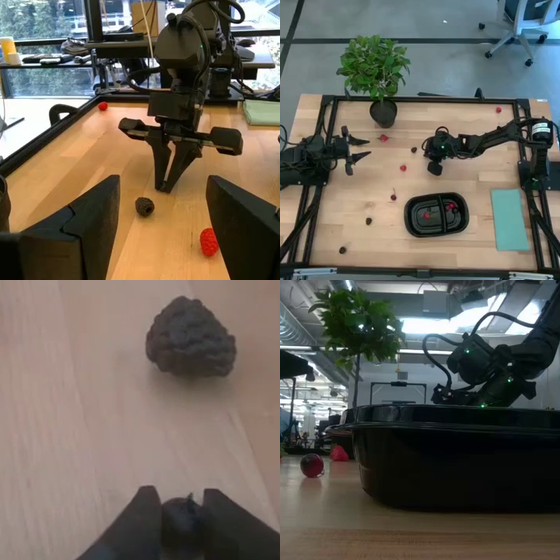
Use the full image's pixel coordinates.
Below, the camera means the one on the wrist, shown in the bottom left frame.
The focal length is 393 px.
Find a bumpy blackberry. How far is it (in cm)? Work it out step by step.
Location: (192, 339)
Opposite edges: (159, 314), (220, 375)
Apparent size = sqrt((220 - 159)^2 + (375 - 314)^2) = 86 px
Actual size ≈ 2.4 cm
Depth = focal length * actual size / apparent size = 393 * 2.4 / 86 = 11.0 cm
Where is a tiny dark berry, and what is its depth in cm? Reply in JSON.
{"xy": [177, 524], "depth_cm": 9.5}
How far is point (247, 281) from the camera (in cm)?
12.6
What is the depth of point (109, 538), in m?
0.076
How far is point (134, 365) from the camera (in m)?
0.115
